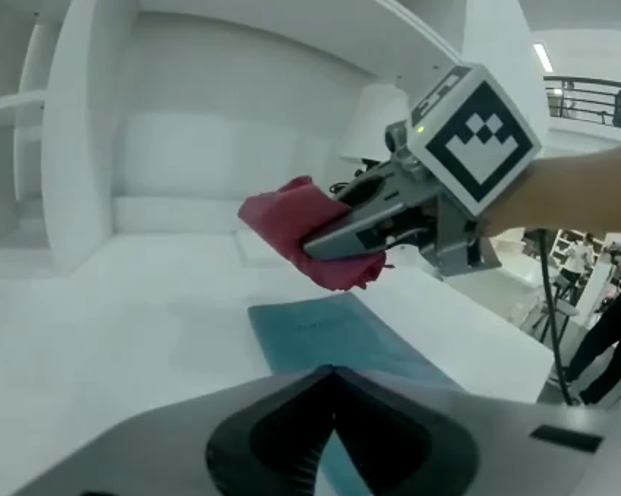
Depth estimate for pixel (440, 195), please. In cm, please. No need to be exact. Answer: 12
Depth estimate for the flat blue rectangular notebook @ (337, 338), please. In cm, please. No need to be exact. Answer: 23
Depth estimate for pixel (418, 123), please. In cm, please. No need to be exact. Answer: 12
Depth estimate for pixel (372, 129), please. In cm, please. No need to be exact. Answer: 43
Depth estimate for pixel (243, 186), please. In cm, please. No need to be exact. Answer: 55
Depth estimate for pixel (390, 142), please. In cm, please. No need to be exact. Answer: 16
